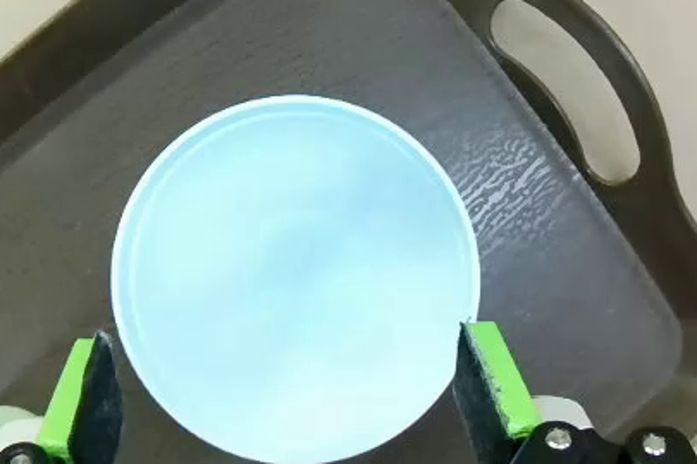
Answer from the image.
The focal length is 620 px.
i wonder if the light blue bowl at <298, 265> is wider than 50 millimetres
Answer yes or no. Yes.
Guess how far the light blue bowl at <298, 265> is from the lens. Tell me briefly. The light blue bowl at <298, 265> sits about 186 millimetres away.
